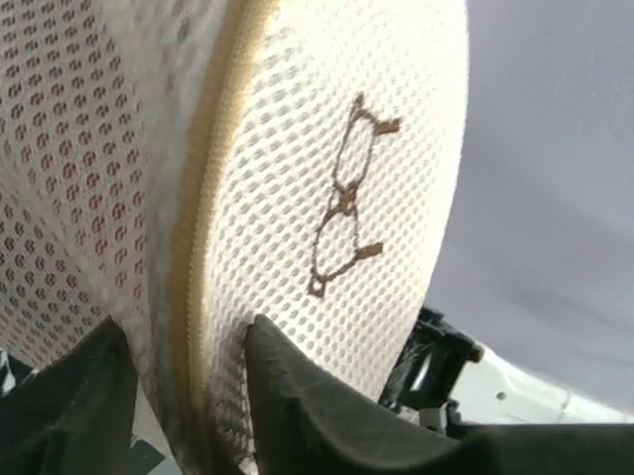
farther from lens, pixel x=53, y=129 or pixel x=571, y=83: Pixel x=571, y=83.
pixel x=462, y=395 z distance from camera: 479 millimeters.
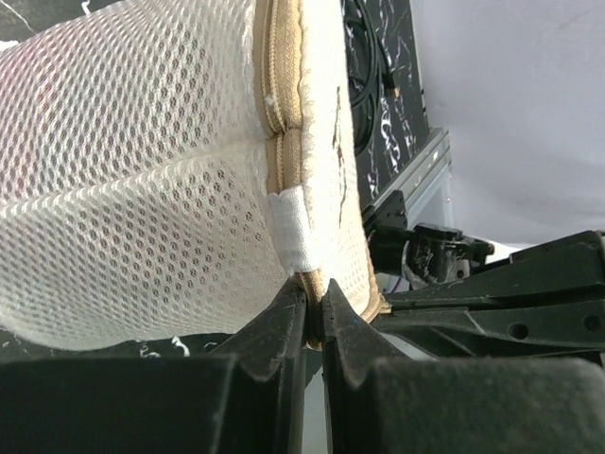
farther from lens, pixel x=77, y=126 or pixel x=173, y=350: Pixel x=173, y=350.
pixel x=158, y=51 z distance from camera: 145 millimeters.
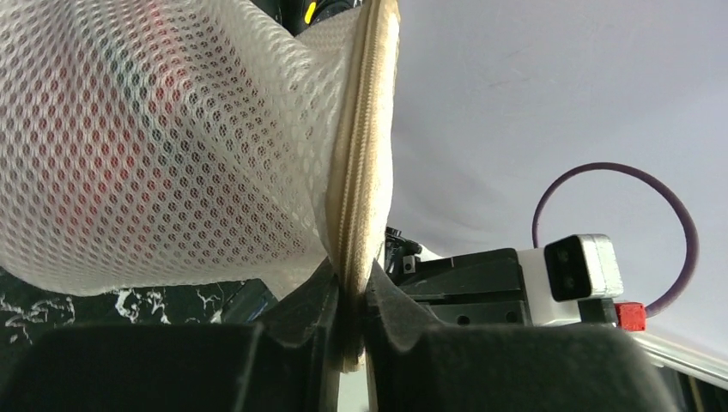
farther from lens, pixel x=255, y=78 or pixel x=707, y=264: Pixel x=707, y=264.
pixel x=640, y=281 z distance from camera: 697 millimeters.
